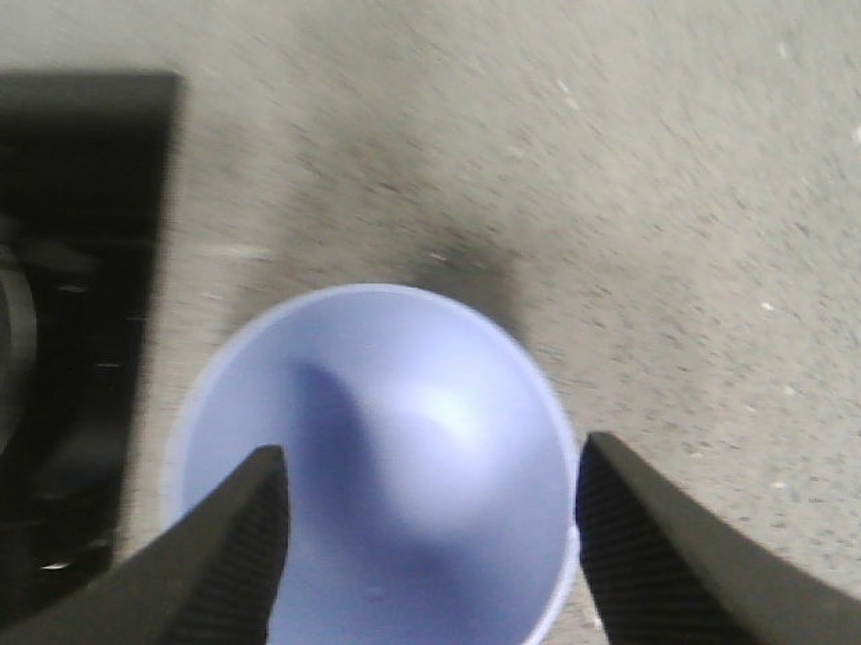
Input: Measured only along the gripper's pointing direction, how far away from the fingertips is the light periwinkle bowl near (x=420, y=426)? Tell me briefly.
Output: Approximately 156 millimetres.
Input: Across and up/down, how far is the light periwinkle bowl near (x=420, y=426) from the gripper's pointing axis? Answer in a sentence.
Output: Aligning the claw with the light periwinkle bowl near (x=420, y=426) in the gripper frame takes 5 millimetres left and 81 millimetres down.
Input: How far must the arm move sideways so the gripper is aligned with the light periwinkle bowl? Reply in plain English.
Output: 5 millimetres left to line up with the light periwinkle bowl.
